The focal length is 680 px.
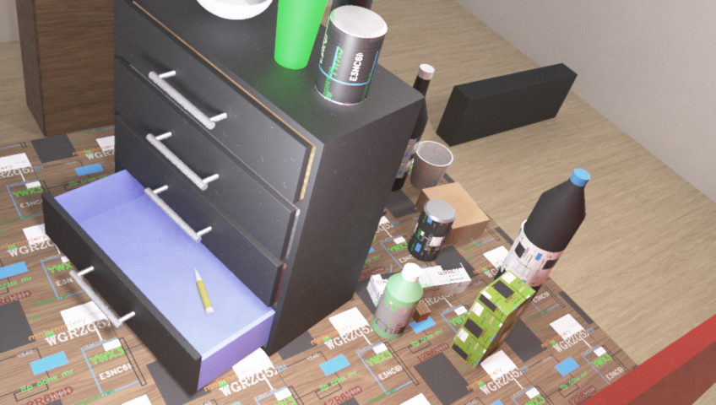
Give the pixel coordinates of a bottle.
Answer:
[547, 231]

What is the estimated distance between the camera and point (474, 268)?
1.404 metres

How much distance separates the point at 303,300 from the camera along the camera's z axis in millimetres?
1093

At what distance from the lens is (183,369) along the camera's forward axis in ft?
3.327

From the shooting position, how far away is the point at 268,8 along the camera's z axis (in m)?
1.048

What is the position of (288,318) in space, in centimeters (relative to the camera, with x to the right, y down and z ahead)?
(-11.2, 18.7, 109.1)

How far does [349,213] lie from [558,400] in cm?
53.5

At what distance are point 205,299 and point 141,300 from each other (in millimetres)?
147

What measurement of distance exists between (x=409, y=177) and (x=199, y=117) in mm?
745

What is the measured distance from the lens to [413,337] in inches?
48.66

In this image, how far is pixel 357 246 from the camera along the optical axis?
3.694 feet

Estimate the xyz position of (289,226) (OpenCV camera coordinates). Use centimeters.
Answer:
(-9.5, 3.3, 93.5)

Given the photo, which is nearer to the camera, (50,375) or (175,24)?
(175,24)

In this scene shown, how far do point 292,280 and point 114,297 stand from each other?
30.6 cm

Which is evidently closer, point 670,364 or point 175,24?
point 670,364

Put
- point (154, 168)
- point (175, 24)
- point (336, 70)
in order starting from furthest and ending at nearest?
point (154, 168), point (175, 24), point (336, 70)

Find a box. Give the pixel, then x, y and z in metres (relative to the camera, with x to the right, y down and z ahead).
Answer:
(491, 318), at (0.225, 0.195, 1.139)

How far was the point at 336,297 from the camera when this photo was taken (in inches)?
47.22

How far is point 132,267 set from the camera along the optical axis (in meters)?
1.184
